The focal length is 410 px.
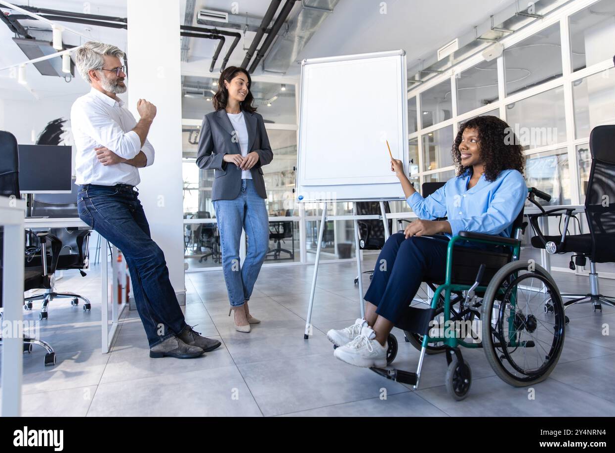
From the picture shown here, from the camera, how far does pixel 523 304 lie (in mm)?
1815

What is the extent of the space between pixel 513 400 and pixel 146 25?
3.63m

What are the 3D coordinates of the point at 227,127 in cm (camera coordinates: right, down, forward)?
(-49, -62, 255)

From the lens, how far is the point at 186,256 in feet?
21.4

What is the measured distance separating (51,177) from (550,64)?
621cm

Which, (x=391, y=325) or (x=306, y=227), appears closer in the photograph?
(x=391, y=325)

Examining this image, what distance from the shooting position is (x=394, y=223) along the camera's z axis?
654cm

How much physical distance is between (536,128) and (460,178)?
4.41 meters

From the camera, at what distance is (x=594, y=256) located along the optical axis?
261cm

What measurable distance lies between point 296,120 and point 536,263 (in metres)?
5.91

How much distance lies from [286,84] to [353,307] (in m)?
5.04

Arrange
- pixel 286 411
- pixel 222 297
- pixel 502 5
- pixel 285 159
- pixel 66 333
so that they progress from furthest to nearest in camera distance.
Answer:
pixel 285 159
pixel 502 5
pixel 222 297
pixel 66 333
pixel 286 411

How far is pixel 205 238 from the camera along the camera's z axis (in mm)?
6381

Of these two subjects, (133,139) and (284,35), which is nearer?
(133,139)

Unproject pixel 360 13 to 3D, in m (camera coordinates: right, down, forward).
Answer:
(0.69, -2.77, 5.31)

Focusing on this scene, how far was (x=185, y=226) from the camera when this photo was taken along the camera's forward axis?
6.44 m

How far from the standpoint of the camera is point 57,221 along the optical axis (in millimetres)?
2044

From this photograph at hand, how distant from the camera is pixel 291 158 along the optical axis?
680cm

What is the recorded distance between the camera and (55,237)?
8.80 feet

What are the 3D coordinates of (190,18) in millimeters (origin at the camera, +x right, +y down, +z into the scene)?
(-1507, -2692, 5288)

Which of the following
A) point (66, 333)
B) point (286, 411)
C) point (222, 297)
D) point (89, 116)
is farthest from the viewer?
point (222, 297)

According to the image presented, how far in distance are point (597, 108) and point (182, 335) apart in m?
5.04
